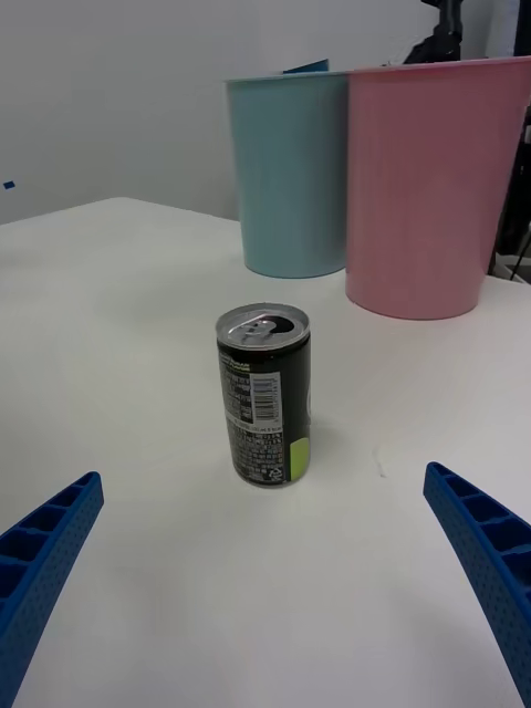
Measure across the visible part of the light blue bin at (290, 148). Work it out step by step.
True size ≈ 21.8 cm
Edges: (287, 75), (287, 277)
Apparent size = 277 − 75 = 202 px
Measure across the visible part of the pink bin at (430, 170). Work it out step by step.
True size ≈ 22.0 cm
Edges: (437, 318), (439, 64)
Apparent size = √((439 − 437)² + (318 − 64)²) = 254 px
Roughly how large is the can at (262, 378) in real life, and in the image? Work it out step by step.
True size ≈ 11.1 cm
Edges: (262, 303), (262, 485)
Apparent size = 485 − 303 = 182 px
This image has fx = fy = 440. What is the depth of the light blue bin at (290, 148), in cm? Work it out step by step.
Distance from the camera = focal length × true size ÷ apparent size = 440 × 21.8 ÷ 202 = 47.5 cm
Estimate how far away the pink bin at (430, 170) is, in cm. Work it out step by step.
Distance from the camera = focal length × true size ÷ apparent size = 440 × 22.0 ÷ 254 = 38.1 cm
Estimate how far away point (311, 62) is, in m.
2.006
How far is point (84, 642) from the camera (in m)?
0.201
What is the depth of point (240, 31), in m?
1.683
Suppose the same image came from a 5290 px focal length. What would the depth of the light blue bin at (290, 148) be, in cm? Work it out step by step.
Distance from the camera = focal length × true size ÷ apparent size = 5290 × 21.8 ÷ 202 = 570.9 cm
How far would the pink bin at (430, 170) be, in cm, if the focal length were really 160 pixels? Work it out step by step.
Distance from the camera = focal length × true size ÷ apparent size = 160 × 22.0 ÷ 254 = 13.9 cm
